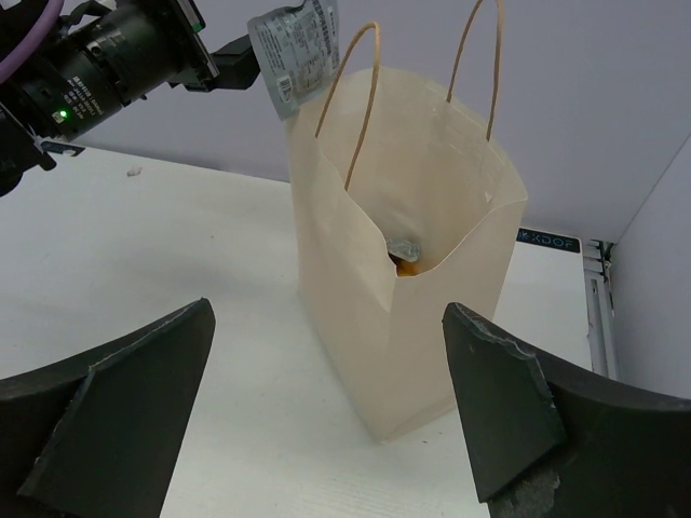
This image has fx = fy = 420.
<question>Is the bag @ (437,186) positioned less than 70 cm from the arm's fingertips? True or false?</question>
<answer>True.</answer>
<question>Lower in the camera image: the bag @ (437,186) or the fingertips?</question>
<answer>The fingertips.</answer>
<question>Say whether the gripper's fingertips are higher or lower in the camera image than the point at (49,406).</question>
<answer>Higher.</answer>
